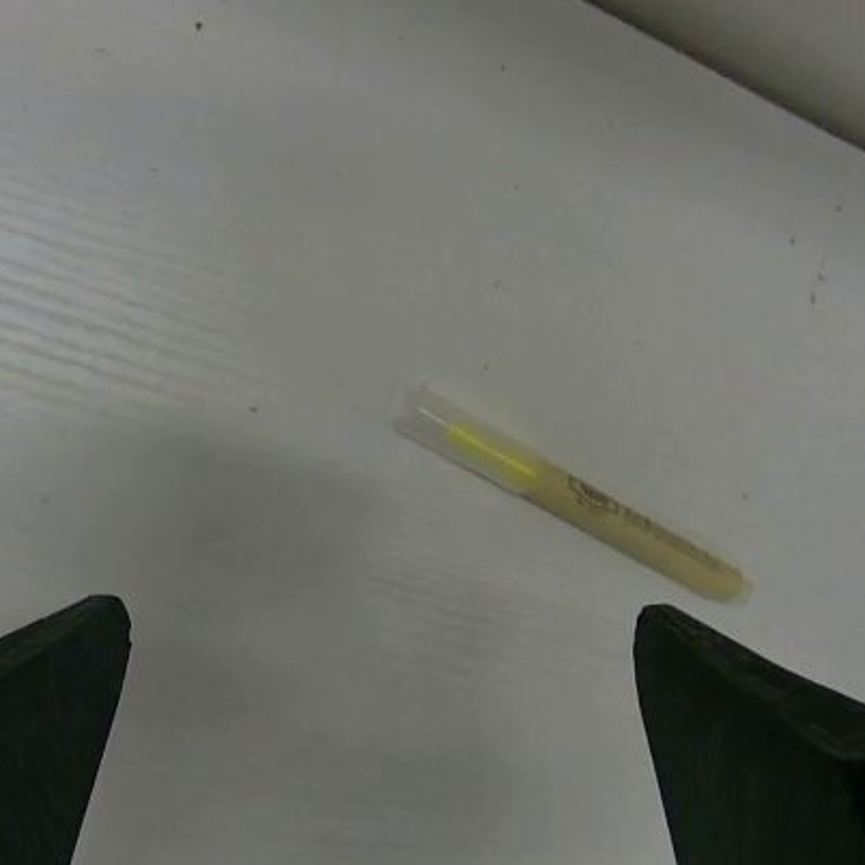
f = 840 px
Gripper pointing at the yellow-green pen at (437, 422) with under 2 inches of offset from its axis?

Yes

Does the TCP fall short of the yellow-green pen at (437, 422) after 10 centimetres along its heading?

No

